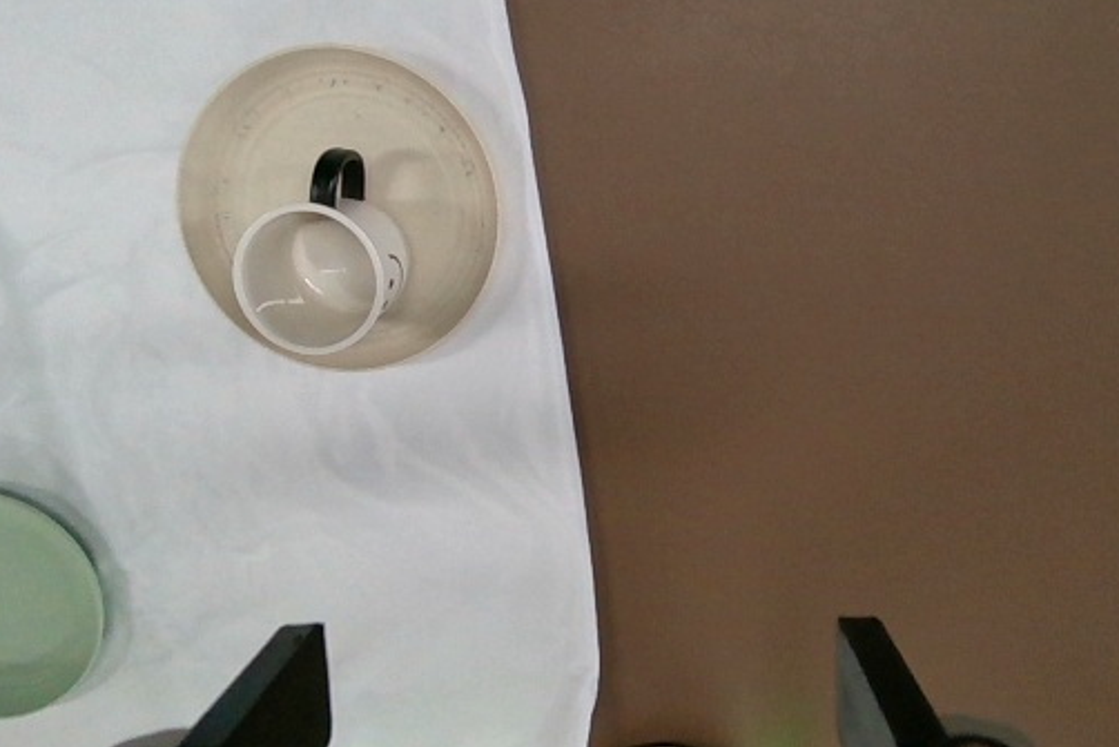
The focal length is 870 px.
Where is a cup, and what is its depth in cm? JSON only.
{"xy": [319, 264], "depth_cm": 62.0}
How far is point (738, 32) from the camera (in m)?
0.590
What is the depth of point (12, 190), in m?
0.618
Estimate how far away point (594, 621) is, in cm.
68.5
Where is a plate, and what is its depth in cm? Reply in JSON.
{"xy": [306, 101], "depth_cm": 59.6}
